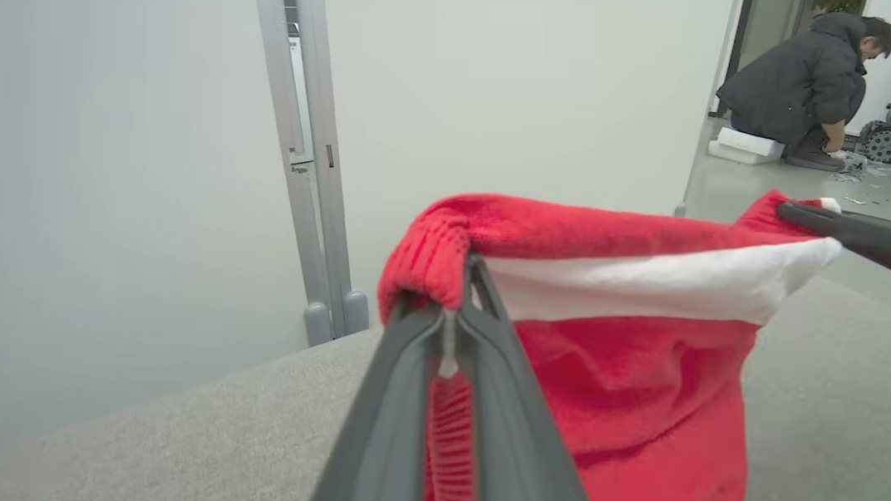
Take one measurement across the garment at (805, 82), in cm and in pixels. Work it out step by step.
True size ≈ 55.4 cm
Opposite edges: (780, 44), (832, 123)
Apparent size = √((832 − 780)² + (123 − 44)²) = 95 px
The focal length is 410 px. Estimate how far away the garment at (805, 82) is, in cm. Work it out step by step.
Distance from the camera = focal length × true size / apparent size = 410 × 55.4 / 95 = 239.1 cm
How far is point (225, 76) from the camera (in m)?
0.50
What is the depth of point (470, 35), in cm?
63.7
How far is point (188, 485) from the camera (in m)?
0.26
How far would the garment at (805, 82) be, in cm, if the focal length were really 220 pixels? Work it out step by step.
Distance from the camera = focal length × true size / apparent size = 220 × 55.4 / 95 = 128.3 cm
